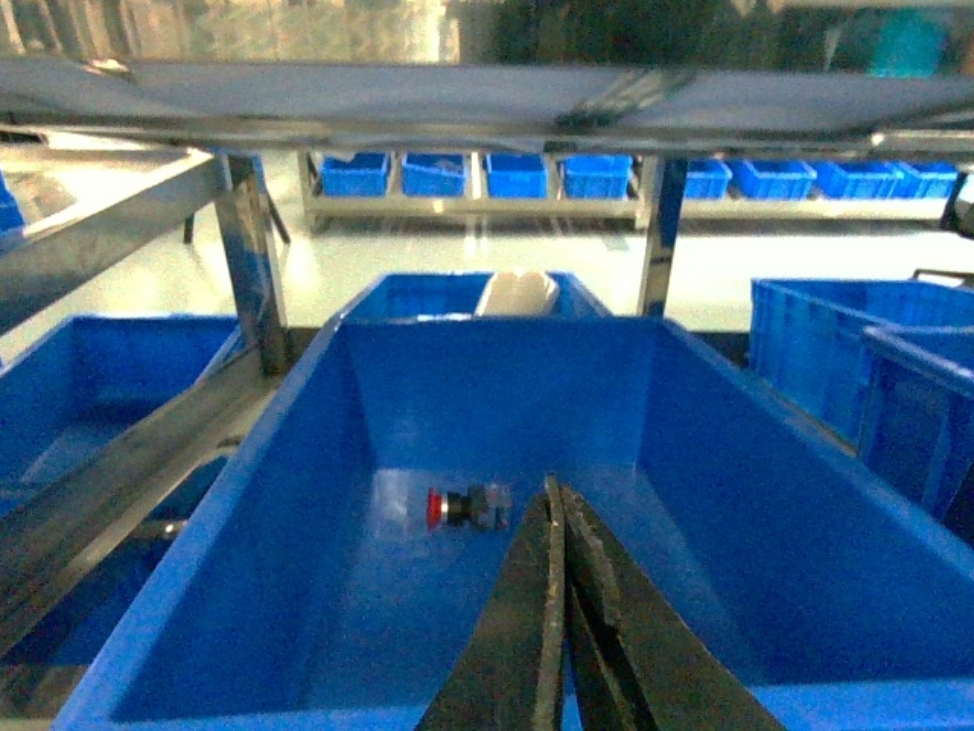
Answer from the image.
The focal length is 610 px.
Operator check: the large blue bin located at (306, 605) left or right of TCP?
Left

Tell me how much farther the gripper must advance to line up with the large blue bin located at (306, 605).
0.210 m

